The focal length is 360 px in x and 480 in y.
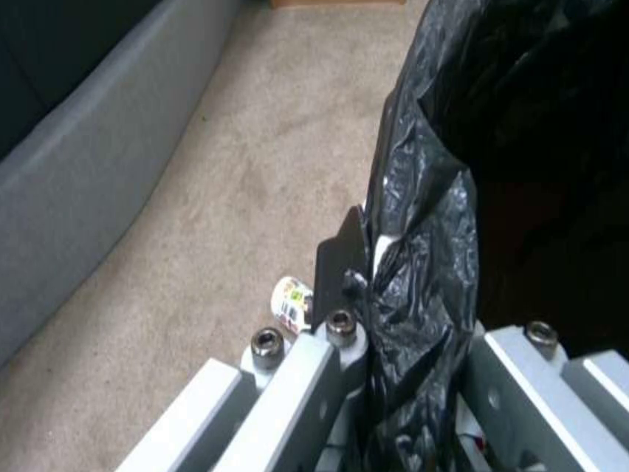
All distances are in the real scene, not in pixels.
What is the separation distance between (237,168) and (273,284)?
0.807ft

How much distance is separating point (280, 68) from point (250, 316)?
55.3cm

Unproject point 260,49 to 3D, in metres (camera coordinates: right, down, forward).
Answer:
(-0.145, -0.377, 0.975)

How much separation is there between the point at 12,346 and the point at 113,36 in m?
0.400

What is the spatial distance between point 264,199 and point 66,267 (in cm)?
32.5

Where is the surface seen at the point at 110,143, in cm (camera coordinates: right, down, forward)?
(-33.5, -11.4, 60.2)

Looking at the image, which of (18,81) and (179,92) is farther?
(179,92)

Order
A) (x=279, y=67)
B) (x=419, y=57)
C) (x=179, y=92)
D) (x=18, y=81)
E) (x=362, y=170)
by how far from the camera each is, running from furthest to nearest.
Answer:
(x=279, y=67) > (x=179, y=92) > (x=362, y=170) > (x=18, y=81) > (x=419, y=57)

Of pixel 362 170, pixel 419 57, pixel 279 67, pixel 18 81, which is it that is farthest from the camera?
pixel 279 67

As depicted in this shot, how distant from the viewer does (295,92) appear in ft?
2.728

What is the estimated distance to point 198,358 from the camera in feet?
1.651

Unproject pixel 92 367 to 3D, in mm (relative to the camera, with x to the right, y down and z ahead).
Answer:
(-318, 141, 523)

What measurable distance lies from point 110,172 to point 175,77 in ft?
0.744

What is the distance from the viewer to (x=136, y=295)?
58.3 centimetres

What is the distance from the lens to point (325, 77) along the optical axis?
84.7 centimetres

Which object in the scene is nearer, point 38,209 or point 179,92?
point 38,209

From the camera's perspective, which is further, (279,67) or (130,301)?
(279,67)

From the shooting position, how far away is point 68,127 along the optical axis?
0.532m

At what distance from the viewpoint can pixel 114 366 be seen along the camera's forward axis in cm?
51.8

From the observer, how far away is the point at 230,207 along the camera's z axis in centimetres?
65.7

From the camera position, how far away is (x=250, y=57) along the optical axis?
95.7 cm

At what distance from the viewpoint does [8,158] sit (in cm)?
48.8

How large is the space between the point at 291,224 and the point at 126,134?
309mm
